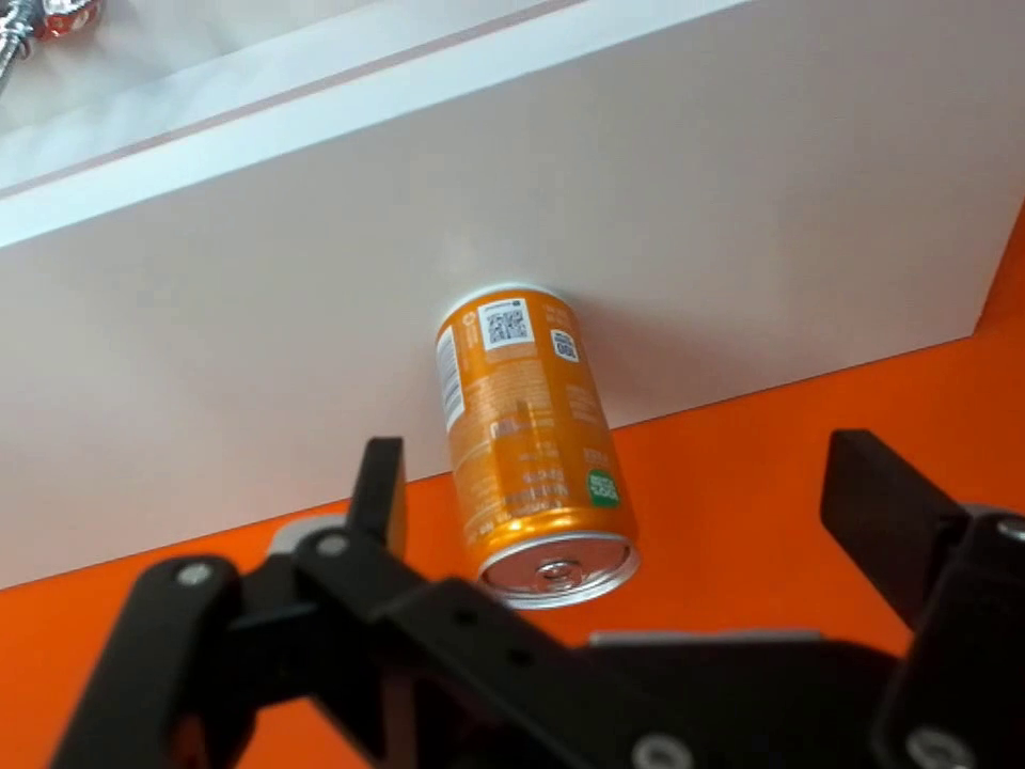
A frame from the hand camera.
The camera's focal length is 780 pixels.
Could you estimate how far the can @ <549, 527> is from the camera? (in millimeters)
I'd say 229 mm.
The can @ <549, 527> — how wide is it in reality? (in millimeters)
The can @ <549, 527>: about 53 mm.
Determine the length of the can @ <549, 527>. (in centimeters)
It measures roughly 11.4 cm.
